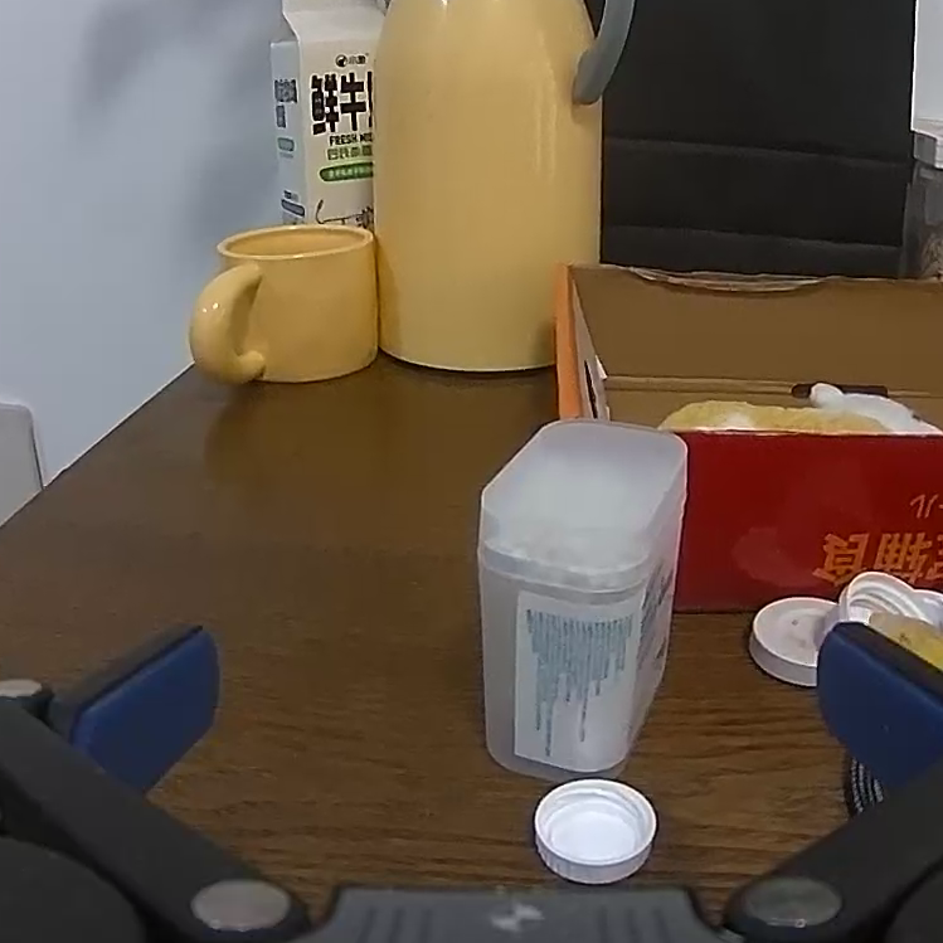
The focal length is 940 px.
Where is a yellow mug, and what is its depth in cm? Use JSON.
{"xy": [290, 311], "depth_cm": 52.1}
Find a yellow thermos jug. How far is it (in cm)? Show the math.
Location: (494, 72)
Edge pixels: (374, 89), (601, 121)
Size in pixels = sqrt((601 - 374)^2 + (121 - 89)^2) = 229 px
Physical size: about 13.2 cm
Distance = focal length * physical size / size in pixels = 940 * 13.2 / 229 = 54.2 cm
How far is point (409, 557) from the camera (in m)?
0.36
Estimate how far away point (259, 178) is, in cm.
79.6
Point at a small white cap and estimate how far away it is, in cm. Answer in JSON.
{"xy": [591, 827], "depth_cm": 21.5}
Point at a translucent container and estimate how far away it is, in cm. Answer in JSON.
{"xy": [577, 549], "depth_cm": 21.5}
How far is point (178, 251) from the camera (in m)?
0.83
